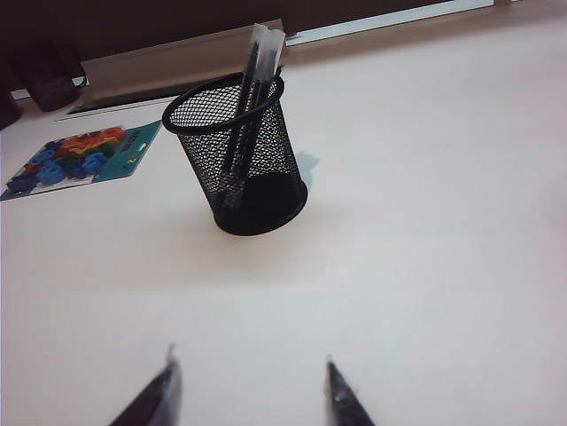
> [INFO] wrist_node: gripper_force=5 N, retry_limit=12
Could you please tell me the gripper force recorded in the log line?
5 N
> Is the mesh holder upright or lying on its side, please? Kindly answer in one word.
Upright
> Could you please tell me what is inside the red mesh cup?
The mesh cup is actually black, and it holds a few slim, pen-like items.
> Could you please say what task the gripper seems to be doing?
Possibly reaching toward the mesh holder
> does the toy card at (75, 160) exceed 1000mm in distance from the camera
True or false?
false
